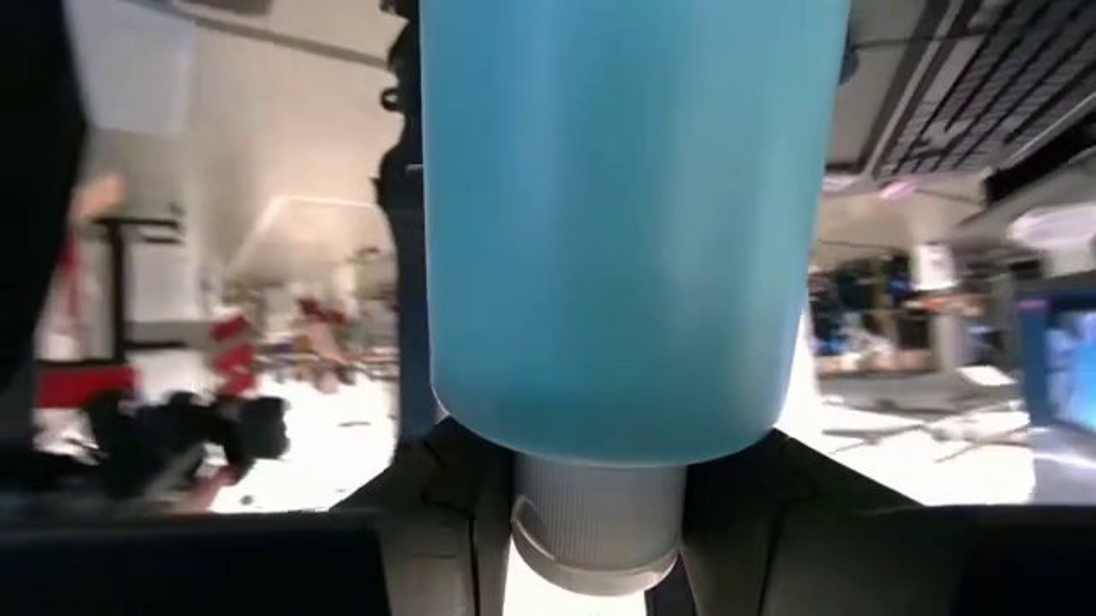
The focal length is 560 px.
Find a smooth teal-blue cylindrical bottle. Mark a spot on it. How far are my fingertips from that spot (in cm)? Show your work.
Where the fingertips would meet: pixel (599, 399), depth ≈ 10.9 cm
Smooth teal-blue cylindrical bottle: pixel (629, 113), depth ≈ 6.0 cm
Forward = object depth - fingertip depth = 6.0 - 10.9 = -4.9 cm
Right of the fingertips ≈ -0.1 cm
Down from the fingertips ≈ -3.9 cm
Total distance = √(forward² + right² + down²) = √((-4.9)² + (-0.1)² + (-3.9)²) = 6.3 cm
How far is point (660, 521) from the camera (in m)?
0.084
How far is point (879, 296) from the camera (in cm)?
341.5
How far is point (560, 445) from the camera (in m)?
0.070
